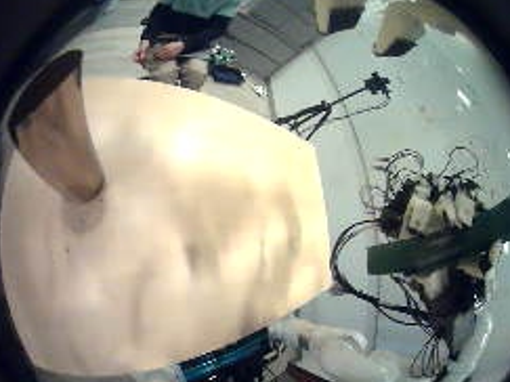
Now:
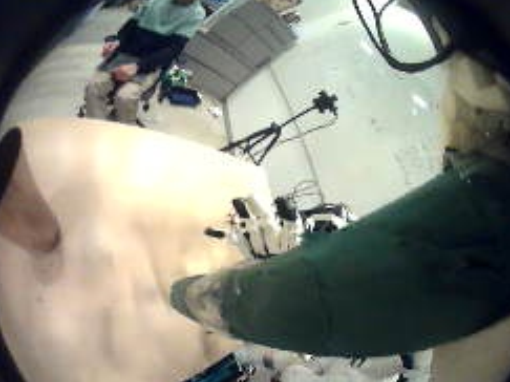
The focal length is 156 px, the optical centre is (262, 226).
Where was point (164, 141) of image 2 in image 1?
[217, 107]
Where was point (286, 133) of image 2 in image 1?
[335, 112]
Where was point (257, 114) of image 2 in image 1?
[302, 94]
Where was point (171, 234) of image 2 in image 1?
[222, 197]
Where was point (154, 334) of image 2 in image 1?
[193, 298]
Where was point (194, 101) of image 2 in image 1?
[238, 80]
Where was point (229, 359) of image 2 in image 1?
[263, 333]
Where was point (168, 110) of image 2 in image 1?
[213, 87]
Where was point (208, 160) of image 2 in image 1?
[265, 128]
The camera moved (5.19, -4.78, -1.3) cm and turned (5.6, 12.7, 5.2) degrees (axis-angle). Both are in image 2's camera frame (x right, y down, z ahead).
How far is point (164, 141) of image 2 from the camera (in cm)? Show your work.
Same point in image 1: (217, 107)
Lens distortion: too large to triangulate
Depth ≈ 43.4 cm
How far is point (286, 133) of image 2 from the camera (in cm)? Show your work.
Same point in image 1: (335, 112)
Lens distortion: too large to triangulate
Depth ≈ 133.3 cm
